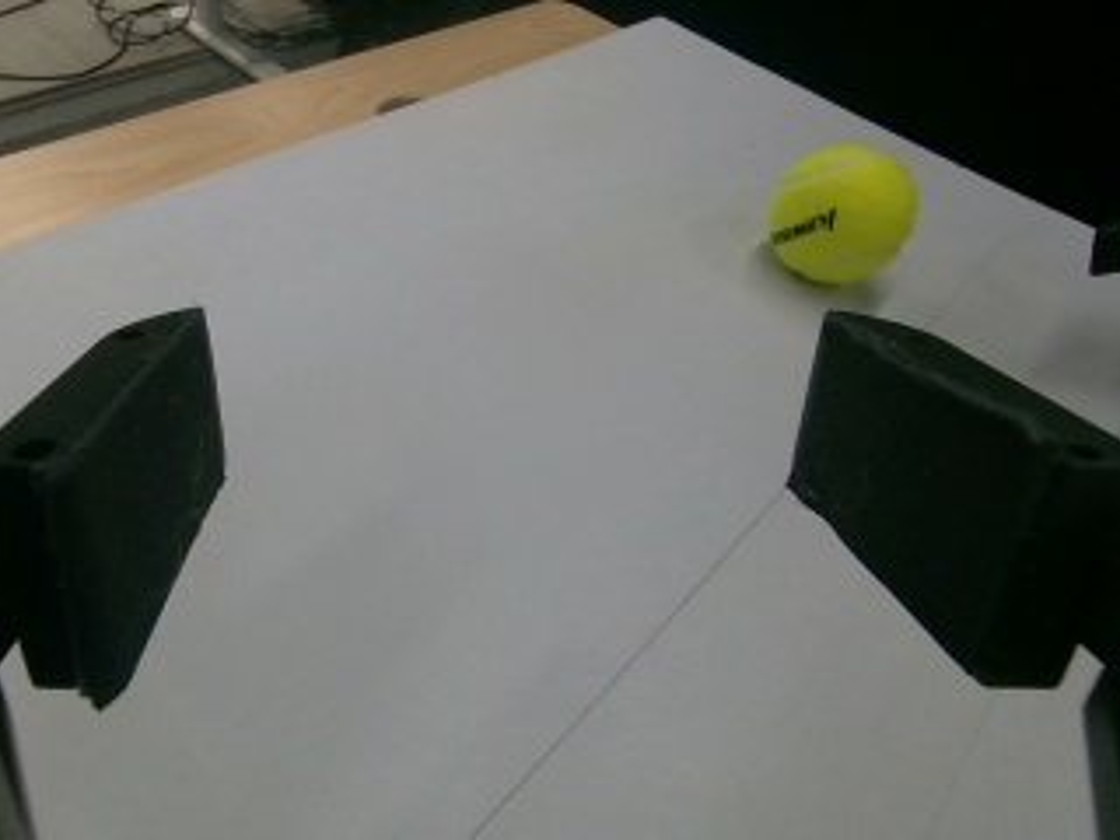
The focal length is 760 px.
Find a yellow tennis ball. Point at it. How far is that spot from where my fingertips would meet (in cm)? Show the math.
Where the fingertips would meet: at (494, 387), depth ≈ 10.8 cm
Yellow tennis ball: at (845, 211), depth ≈ 34.9 cm
Ahead = object depth - fingertip depth = 34.9 - 10.8 = 24.1 cm
Right of the fingertips ≈ 17.3 cm
Down from the fingertips ≈ -9.2 cm
Distance = sqrt(ahead^2 + right^2 + down^2) = sqrt(24.1^2 + 17.3^2 + (-9.2)^2) = 31.1 cm
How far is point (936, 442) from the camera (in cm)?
8.1
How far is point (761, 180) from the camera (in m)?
0.46
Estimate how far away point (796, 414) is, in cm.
32.7
